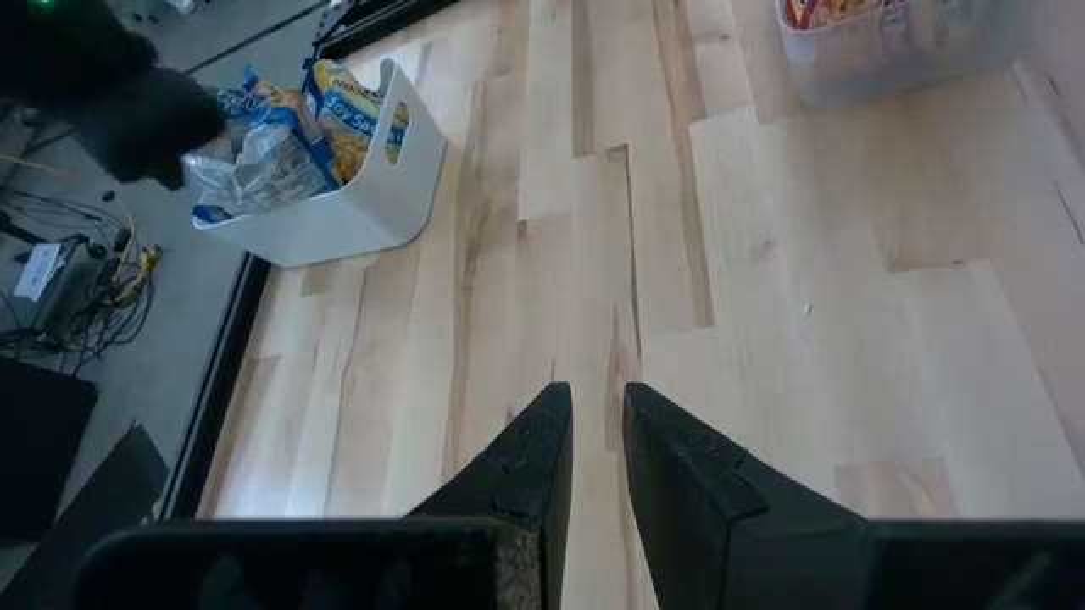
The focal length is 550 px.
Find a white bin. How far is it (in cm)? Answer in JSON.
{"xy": [363, 219], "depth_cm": 40.2}
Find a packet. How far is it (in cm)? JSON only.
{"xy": [344, 104], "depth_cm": 41.8}
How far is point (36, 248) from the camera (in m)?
2.774
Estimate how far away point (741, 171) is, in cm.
34.3
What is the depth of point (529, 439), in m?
0.079
